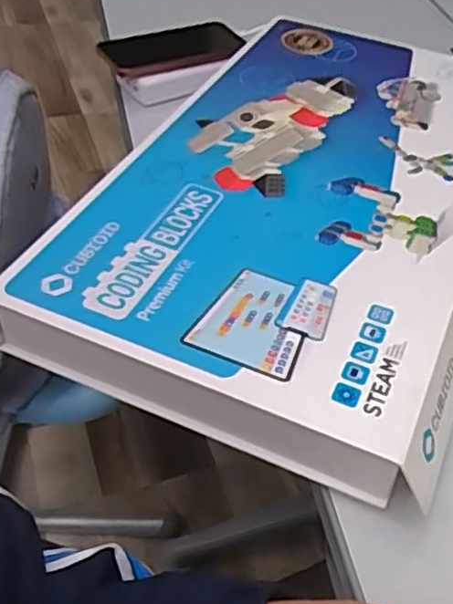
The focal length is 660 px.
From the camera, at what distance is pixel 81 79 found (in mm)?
1852

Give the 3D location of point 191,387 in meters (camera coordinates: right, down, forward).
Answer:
(-0.022, 0.054, 0.414)

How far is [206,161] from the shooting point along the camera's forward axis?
584 millimetres

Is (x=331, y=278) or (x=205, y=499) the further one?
(x=205, y=499)

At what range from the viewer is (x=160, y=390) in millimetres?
433

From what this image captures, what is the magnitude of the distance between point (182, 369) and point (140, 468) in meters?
0.739

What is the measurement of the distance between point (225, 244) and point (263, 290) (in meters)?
0.059

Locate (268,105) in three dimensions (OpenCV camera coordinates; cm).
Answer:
(4.1, -19.1, 65.8)

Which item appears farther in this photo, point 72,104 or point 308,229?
point 72,104

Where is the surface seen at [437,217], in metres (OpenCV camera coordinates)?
(0.175, -0.070, 0.549)

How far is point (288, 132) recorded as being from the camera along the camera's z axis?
63.1 cm

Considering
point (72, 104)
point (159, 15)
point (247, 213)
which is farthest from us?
point (72, 104)

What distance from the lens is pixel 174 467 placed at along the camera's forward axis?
110.6 cm

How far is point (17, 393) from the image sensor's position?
757 mm

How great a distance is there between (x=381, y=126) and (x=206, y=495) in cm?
69.1

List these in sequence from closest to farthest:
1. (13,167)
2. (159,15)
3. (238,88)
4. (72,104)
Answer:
(13,167) < (238,88) < (159,15) < (72,104)

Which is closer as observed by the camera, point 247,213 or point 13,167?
point 247,213

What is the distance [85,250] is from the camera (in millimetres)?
490

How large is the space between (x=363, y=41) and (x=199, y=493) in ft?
2.384

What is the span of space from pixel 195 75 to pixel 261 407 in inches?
18.35

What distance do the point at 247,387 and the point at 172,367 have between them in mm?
50

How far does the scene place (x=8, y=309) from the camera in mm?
449

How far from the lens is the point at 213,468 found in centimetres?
109.9
